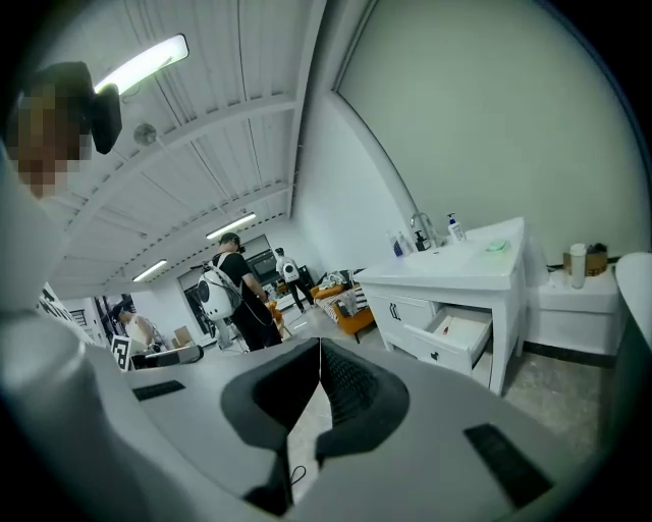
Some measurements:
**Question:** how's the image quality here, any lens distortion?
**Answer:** Yes, it's a wide fisheye view with strong distortion and dark corners.

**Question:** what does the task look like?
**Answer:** Unclear, maybe something at the sink cabinet with the open drawer

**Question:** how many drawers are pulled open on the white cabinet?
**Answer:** One

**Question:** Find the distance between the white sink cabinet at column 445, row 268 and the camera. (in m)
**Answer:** 0.51 m.

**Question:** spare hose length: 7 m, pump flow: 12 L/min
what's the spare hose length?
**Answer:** 7 m

